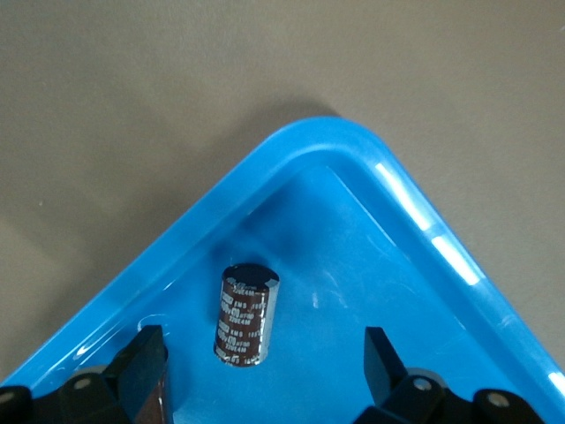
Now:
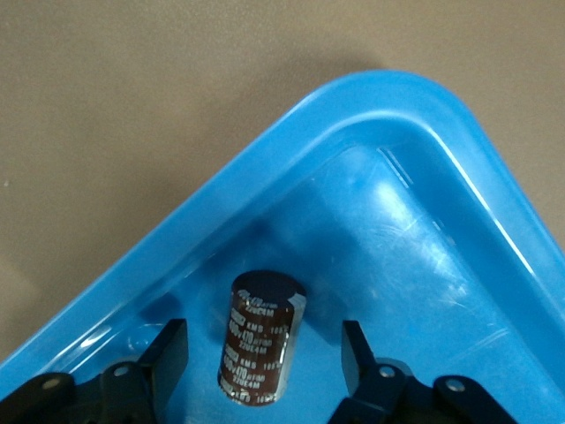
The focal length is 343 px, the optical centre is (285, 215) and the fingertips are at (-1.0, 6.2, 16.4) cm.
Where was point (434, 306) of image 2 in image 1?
[381, 285]
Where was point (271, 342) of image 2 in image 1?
[253, 316]
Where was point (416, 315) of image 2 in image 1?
[367, 293]
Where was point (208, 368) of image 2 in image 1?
[205, 343]
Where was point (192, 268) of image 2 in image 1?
[190, 263]
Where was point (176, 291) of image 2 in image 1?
[179, 281]
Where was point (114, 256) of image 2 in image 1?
[127, 257]
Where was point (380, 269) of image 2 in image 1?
[337, 259]
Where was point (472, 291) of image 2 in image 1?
[409, 273]
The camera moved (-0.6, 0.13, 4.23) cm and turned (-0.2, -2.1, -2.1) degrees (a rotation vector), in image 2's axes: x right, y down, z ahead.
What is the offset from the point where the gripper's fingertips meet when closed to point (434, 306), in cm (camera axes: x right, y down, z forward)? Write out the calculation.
Match in image 1: (381, 285)
Lens distortion: small
Corrected for the turn = (381, 285) rotated by (0.2, 2.1, 2.1) degrees = (392, 288)
Shift in x = 392 - 434 = -42 px
Pixels from centre = 392 - 285 = 107 px
Depth = (focal length * move right - pixels from centre * move ahead) / shift = (343 * (-0.6) - 107 * 4.23) / (-42) = (-205.8 - 452.61) / (-42) = -658.41 / (-42) = 15.7 cm
Right of the camera = (x - centre x) * depth / focal length = (434 - 285) * 15.7 / 343 = 6.8 cm
Down from the camera = (y - centre y) * depth / focal length = (306 - 215) * 15.7 / 343 = 4.2 cm
Offset = (right, down, depth) - fingertips = (6.8, 4.2, 15.7) - (-1.0, 6.2, 16.4) = (7.8, -2.0, -0.7) cm
Would closing now pinch that exact spot? no
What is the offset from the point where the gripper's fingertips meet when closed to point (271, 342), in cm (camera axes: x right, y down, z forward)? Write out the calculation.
Match in image 1: (253, 316)
Lens distortion: small
Corrected for the turn = (253, 316) rotated by (0.2, 2.1, 2.1) degrees = (262, 313)
Shift in y = 313 - 342 = -29 px
Pixels from centre = 313 - 215 = 98 px
Depth = (focal length * move down - pixels from centre * move ahead) / shift = (343 * 0.13 - 98 * 4.23) / (-29) = (44.59 - 414.54) / (-29) = -369.95 / (-29) = 12.8 cm
Right of the camera = (x - centre x) * depth / focal length = (271 - 285) * 12.8 / 343 = -0.5 cm
Down from the camera = (y - centre y) * depth / focal length = (342 - 215) * 12.8 / 343 = 4.7 cm
Offset = (right, down, depth) - fingertips = (-0.5, 4.7, 12.8) - (-1.0, 6.2, 16.4) = (0.5, -1.5, -3.6) cm
Would closing now pinch that exact spot? maybe
